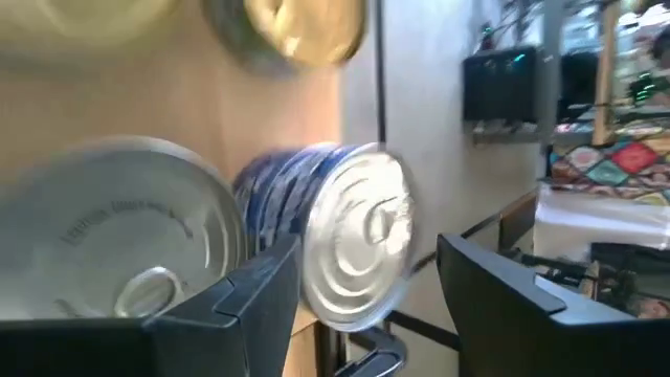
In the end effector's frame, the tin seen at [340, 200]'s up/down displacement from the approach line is 0.1cm up.
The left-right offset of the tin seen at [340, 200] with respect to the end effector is 1.1cm to the left.
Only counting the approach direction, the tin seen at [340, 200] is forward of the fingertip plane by 3.6cm.
